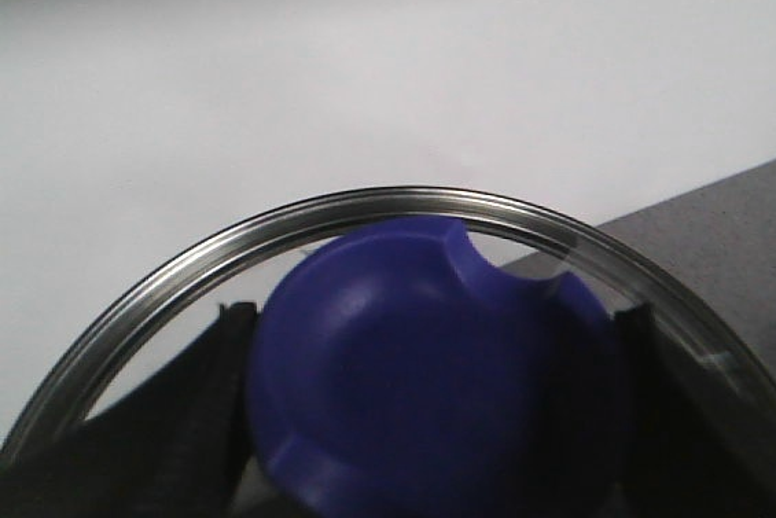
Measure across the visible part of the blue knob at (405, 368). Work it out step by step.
True size ≈ 5.7 cm
Opposite edges: (249, 368), (624, 368)
Apparent size = 624 - 249 = 375 px
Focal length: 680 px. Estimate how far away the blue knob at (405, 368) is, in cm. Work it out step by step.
Depth = focal length · true size / apparent size = 680 · 5.7 / 375 = 10.3 cm
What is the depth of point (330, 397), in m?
0.10
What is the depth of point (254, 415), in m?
0.10
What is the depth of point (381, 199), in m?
0.20
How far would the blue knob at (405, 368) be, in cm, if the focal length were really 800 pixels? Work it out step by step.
Depth = focal length · true size / apparent size = 800 · 5.7 / 375 = 12.2 cm
